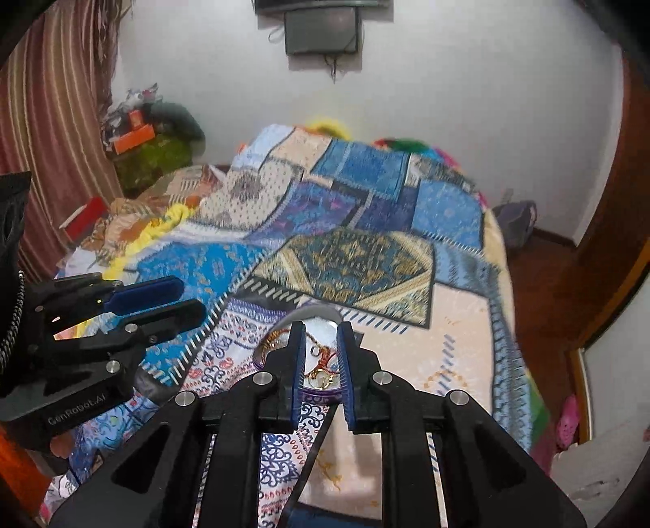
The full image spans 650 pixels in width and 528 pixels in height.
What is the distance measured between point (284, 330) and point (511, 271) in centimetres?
145.6

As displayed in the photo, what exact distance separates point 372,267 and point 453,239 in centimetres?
34.1

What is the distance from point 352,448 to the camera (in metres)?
0.173

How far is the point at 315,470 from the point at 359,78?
153.3 cm

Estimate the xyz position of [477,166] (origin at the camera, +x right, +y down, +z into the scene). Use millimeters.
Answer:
(985, -626, 1219)

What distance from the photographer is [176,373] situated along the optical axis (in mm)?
236

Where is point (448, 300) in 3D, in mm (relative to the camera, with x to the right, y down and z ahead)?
(176, 42, 301)

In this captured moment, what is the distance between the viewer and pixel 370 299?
305 mm

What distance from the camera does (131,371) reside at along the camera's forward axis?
81mm

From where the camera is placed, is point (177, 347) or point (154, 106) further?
point (154, 106)

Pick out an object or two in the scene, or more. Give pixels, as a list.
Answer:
- dark wall-mounted screen [322, 30]

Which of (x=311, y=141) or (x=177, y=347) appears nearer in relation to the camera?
(x=177, y=347)

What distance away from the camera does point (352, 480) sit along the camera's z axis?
14.8 cm

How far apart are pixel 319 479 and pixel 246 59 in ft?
5.799

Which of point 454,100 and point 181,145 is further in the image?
point 181,145

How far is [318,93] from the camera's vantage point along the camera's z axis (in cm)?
118.5

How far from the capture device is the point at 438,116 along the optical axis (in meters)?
1.097

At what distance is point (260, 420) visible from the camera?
0.063 metres
